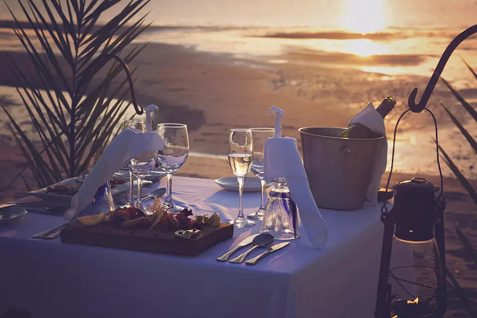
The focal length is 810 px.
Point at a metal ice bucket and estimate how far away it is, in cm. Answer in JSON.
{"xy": [337, 166], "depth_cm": 189.3}
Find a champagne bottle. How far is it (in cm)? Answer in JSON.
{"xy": [364, 130], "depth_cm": 198.2}
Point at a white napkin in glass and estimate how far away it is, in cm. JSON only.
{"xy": [295, 179], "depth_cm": 166.9}
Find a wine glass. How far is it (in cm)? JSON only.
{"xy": [241, 166], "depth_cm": 173.8}
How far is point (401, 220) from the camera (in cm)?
169.0
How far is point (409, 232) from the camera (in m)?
1.70
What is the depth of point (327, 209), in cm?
193.5
